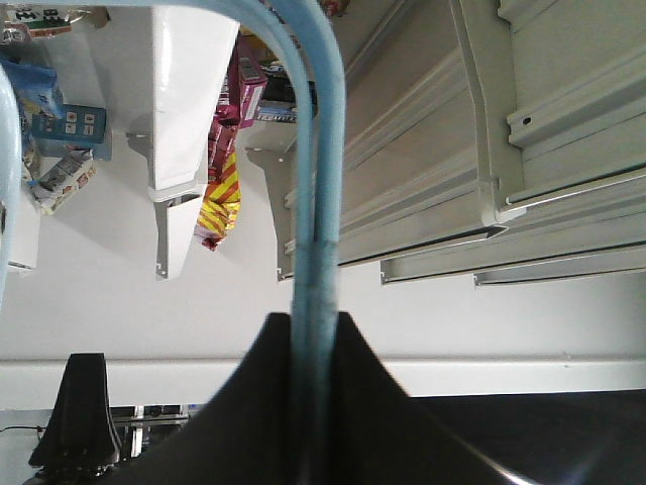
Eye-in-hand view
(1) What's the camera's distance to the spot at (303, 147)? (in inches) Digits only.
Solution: 4.4
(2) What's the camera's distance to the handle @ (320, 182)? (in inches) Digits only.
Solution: 4.2
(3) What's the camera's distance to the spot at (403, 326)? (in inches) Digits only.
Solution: 59.4
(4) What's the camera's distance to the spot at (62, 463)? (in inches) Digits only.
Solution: 12.9
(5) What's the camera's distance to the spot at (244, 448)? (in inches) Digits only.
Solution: 2.6
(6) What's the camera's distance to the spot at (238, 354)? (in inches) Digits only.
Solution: 53.7
